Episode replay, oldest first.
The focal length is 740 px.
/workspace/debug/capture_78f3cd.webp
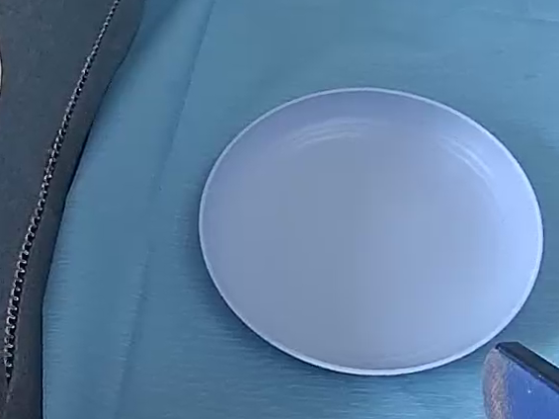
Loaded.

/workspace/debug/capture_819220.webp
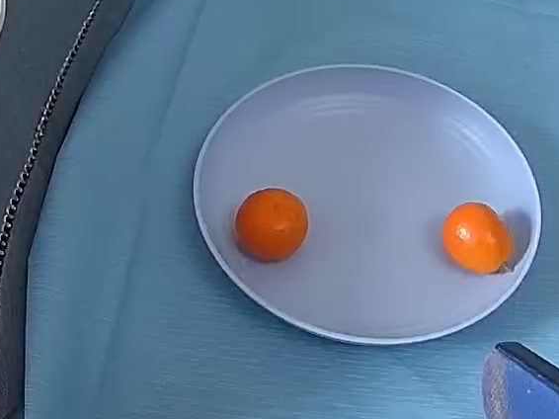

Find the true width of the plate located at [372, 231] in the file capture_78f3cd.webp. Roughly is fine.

20 cm

